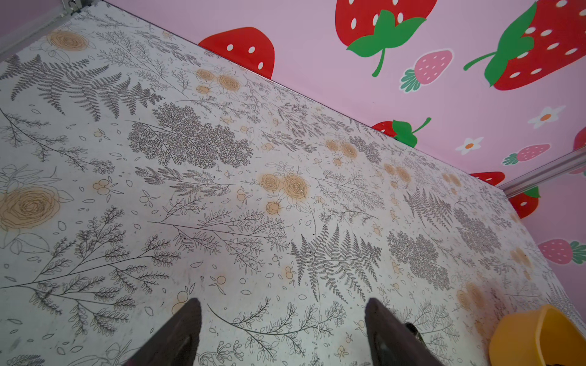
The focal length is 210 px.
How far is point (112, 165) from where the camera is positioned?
228 mm

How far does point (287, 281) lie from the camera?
0.794 ft

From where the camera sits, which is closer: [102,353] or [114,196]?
[102,353]

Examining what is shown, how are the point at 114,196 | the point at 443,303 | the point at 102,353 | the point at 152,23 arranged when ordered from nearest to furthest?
the point at 102,353 → the point at 114,196 → the point at 443,303 → the point at 152,23

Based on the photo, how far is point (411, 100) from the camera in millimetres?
486

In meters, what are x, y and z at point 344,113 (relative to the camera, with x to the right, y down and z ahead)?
(0.151, -0.186, 0.522)

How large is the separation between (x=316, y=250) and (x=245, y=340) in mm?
128

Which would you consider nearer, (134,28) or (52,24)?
(52,24)

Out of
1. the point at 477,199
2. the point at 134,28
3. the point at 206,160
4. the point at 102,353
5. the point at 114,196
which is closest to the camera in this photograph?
the point at 102,353

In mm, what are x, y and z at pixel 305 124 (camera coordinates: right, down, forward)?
(42, -124, 407)

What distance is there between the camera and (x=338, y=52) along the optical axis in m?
0.420

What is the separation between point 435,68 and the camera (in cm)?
43.2

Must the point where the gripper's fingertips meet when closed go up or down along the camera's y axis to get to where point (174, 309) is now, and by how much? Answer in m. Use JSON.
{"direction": "down", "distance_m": 0.050}

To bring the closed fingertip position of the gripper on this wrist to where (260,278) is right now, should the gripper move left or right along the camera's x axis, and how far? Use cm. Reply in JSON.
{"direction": "left", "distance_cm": 2.7}

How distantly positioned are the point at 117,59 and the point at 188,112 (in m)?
0.125

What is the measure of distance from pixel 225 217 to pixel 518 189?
3.062ft

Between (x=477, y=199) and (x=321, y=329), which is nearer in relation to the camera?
(x=321, y=329)

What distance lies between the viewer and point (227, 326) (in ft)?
0.650

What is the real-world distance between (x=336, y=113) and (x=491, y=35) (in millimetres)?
302

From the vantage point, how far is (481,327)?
329mm

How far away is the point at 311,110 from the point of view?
439mm

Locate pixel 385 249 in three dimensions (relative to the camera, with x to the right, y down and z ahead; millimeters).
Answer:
(161, 87, 328)

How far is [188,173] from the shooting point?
259 millimetres

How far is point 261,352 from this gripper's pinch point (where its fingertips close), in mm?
143

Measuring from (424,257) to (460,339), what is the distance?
0.111 metres

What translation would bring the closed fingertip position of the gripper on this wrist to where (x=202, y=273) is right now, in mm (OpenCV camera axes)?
(-84, 28, 118)

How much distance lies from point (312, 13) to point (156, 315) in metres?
0.480
